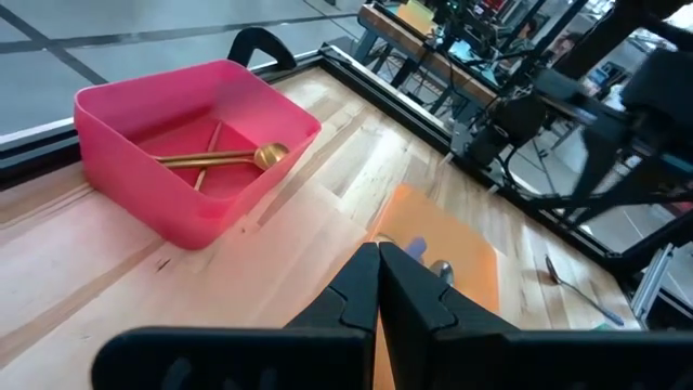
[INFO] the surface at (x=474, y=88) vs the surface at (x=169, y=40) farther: surface at (x=169, y=40)
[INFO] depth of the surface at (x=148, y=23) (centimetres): 224
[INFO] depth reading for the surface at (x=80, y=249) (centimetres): 22
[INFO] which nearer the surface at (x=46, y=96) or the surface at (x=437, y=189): surface at (x=437, y=189)
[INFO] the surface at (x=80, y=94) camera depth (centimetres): 22
